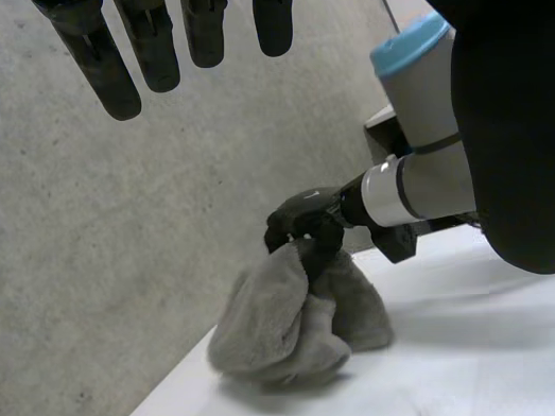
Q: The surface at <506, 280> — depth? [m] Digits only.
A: 0.484
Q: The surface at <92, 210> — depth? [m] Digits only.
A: 0.726
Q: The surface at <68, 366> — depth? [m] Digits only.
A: 0.624
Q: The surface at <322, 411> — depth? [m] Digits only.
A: 0.435
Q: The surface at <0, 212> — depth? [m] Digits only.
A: 0.615
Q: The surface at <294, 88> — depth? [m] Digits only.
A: 1.382
